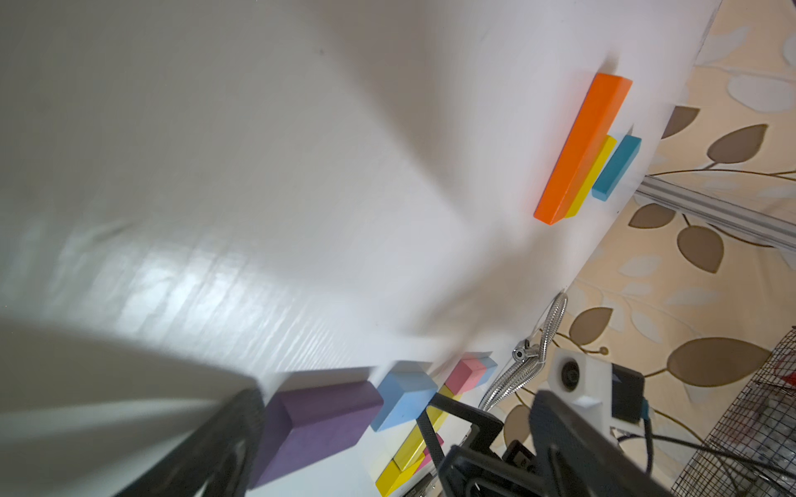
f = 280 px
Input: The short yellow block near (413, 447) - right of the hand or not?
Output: Yes
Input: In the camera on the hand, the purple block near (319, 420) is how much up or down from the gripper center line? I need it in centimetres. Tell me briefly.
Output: 1.5 cm down.
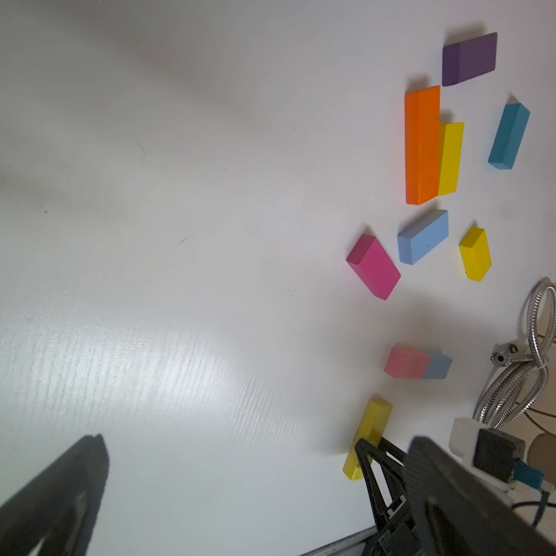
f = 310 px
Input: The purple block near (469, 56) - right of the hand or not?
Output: Yes
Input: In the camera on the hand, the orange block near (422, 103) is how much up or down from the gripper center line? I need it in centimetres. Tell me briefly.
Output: 9.3 cm up.
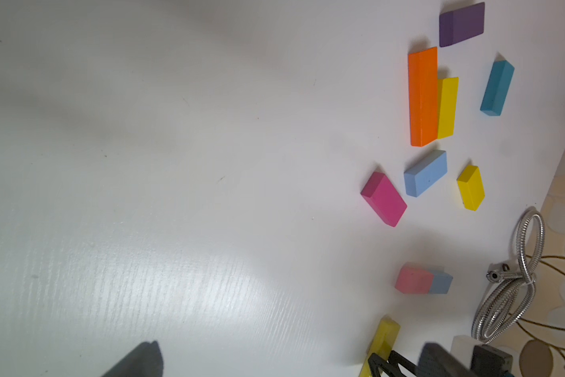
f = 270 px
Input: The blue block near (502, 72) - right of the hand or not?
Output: Yes
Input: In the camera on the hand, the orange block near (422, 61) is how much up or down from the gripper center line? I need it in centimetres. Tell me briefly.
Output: 8.8 cm up.
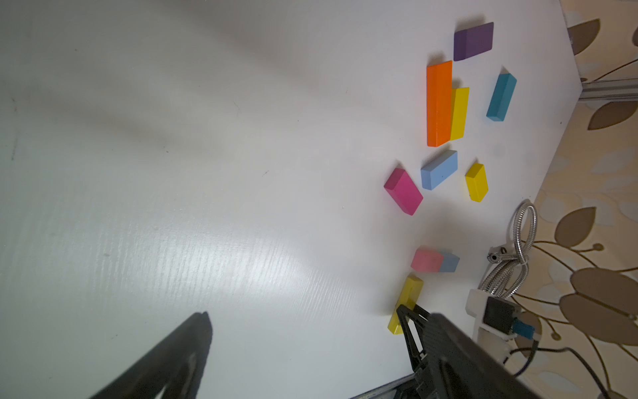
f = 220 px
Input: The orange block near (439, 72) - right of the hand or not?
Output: Yes
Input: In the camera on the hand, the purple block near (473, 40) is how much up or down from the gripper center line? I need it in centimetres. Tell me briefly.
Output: 12.7 cm up.
